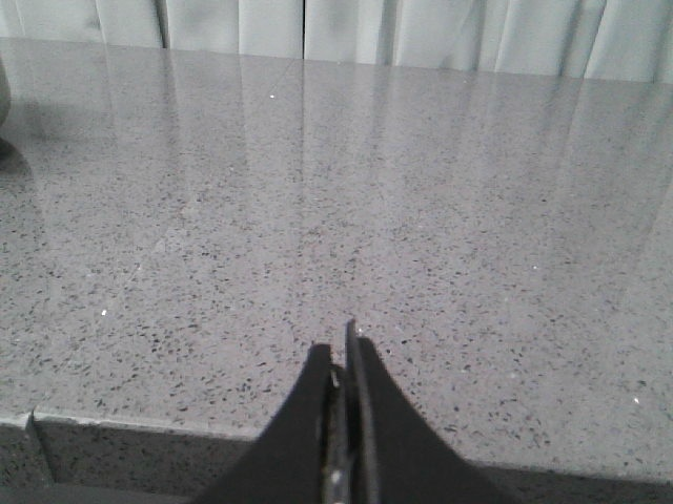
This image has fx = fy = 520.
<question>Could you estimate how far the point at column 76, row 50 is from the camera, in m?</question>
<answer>0.699 m</answer>
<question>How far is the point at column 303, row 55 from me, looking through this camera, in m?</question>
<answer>0.737 m</answer>
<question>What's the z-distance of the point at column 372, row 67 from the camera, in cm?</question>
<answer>72.0 cm</answer>
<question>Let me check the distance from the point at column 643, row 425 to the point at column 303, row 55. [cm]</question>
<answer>65.4 cm</answer>
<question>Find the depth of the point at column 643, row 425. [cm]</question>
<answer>19.7 cm</answer>
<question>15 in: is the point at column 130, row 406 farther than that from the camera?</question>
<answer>no</answer>
